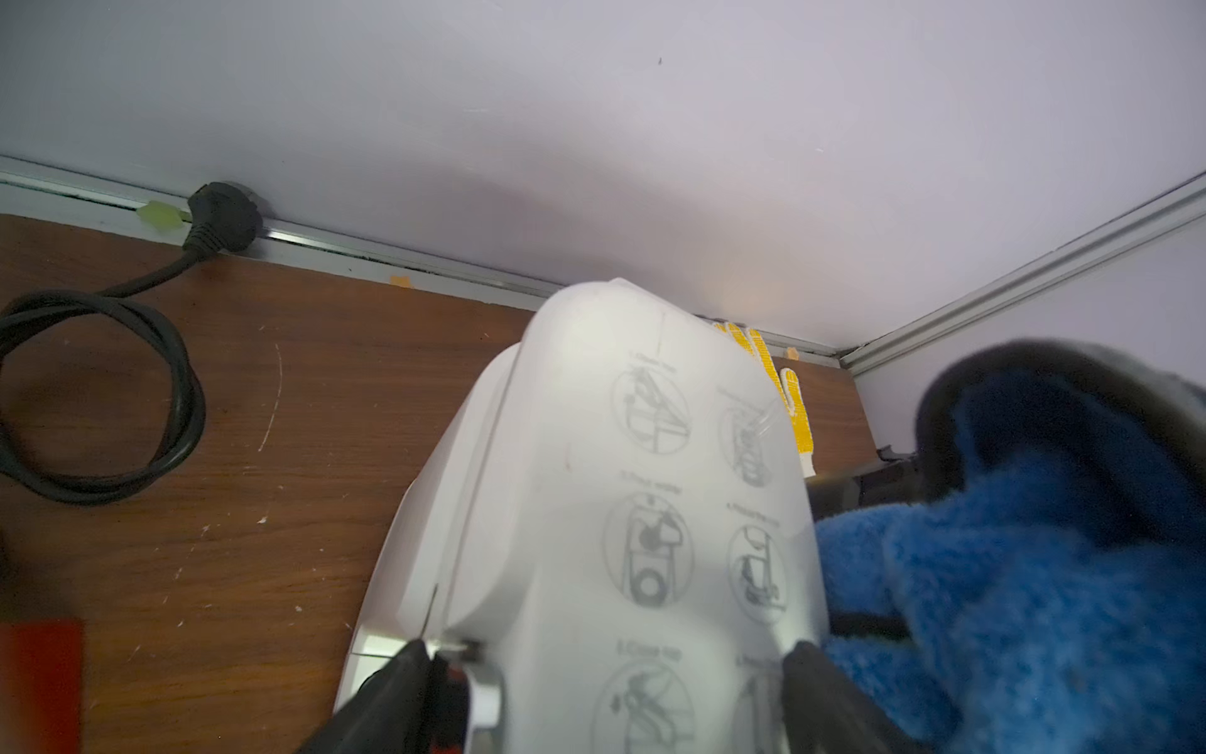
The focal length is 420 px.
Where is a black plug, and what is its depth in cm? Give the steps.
Pixel: (228, 221)
Edge pixels: (220, 250), (228, 183)
Size in pixels = √((228 - 220)² + (250 - 183)²) = 67 px
True size ≈ 4.3 cm
Depth = focal length × true size / size in pixels = 420 × 4.3 / 67 = 27.0 cm
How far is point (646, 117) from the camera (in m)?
0.276
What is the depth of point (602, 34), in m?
0.230
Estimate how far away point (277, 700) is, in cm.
22.6
